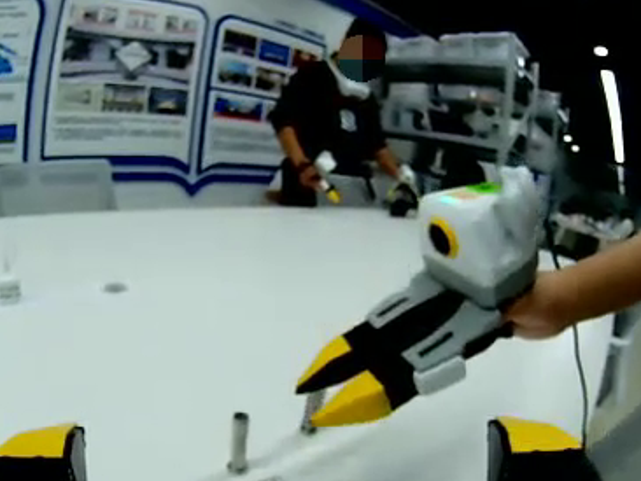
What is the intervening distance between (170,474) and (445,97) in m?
3.95

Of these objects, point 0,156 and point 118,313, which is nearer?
point 118,313

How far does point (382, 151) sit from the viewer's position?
174.7cm

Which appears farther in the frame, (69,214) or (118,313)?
(69,214)

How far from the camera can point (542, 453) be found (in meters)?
0.08

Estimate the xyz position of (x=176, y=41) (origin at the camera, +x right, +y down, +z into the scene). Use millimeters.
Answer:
(-865, -1261, 1953)

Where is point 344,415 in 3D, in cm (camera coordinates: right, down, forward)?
(1.6, 10.5, 20.6)

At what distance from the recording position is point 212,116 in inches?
89.87

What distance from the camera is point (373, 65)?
1599 millimetres

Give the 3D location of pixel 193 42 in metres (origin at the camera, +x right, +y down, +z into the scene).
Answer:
(-0.776, -1.277, 2.035)

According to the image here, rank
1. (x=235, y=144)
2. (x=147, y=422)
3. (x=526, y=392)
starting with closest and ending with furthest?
(x=147, y=422)
(x=526, y=392)
(x=235, y=144)

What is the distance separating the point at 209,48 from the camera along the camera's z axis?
211.5cm

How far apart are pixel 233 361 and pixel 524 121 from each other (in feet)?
9.50

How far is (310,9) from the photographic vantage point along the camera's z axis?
2530mm

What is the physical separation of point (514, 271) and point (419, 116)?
7.970 feet

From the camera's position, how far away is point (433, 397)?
14.96 inches

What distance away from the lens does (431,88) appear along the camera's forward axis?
11.464 ft

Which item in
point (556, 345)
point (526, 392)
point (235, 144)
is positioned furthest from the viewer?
point (235, 144)

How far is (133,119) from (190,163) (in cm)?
48.3

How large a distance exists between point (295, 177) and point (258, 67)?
1235 millimetres

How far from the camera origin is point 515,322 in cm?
23.4

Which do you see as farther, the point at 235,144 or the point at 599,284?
the point at 235,144

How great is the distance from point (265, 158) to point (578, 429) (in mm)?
2563
